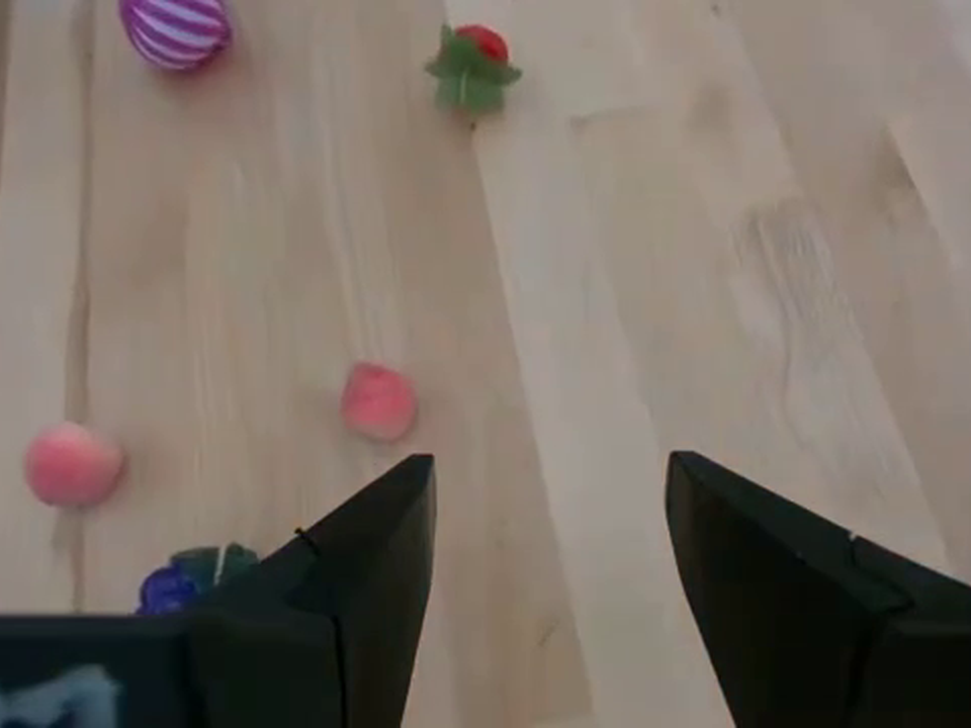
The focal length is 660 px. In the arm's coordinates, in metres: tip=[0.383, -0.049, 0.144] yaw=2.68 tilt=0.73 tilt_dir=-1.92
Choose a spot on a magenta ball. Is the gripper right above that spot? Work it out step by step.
Magenta ball: at (181, 29)
Going straight down, the gripper lands at: (552, 557)
Error right in the image ≈ -0.169 m
Error up in the image ≈ 0.239 m
Image right, in the arm's axes = (cos(yaw), sin(yaw)) = (cos(2.68), sin(2.68)) = (-0.895, 0.445)
Image up, in the arm's axes = (-sin(yaw), cos(yaw)) = (-0.445, -0.895)
Move = error right × image right + error up × image up = -0.169 × (-0.895, 0.445) + 0.239 × (-0.445, -0.895) = (0.045, -0.289) m
Goal = tip + move = (0.383, -0.049) + (0.045, -0.289) = (0.428, -0.338) m
Length of the move = √(0.045² + (-0.289)²) = 0.292 m
Lined up (within 0.02 m)? 0.292 ≥ 0.02, so no
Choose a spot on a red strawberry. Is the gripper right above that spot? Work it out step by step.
Red strawberry: at (490, 41)
Going straight down, the gripper lands at: (552, 557)
Error right in the image ≈ -0.021 m
Error up in the image ≈ 0.222 m
Image right, in the arm's axes = (cos(yaw), sin(yaw)) = (cos(2.68), sin(2.68)) = (-0.895, 0.445)
Image up, in the arm's axes = (-sin(yaw), cos(yaw)) = (-0.445, -0.895)
Move = error right × image right + error up × image up = -0.021 × (-0.895, 0.445) + 0.222 × (-0.445, -0.895) = (-0.080, -0.208) m
Goal = tip + move = (0.383, -0.049) + (-0.080, -0.208) = (0.303, -0.257) m
Length of the move = √((-0.080)² + (-0.208)²) = 0.223 m
Lined up (within 0.02 m)? 0.223 ≥ 0.02, so no
